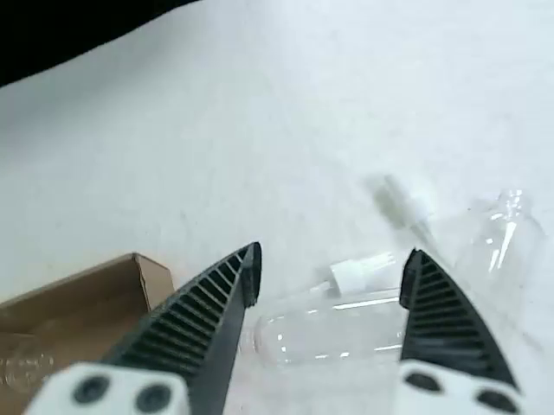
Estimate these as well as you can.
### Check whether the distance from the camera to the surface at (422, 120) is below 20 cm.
No

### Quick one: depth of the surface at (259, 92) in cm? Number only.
35.3

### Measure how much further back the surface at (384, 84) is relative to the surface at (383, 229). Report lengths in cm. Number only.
5.0

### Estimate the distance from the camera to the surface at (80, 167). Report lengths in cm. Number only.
35.0

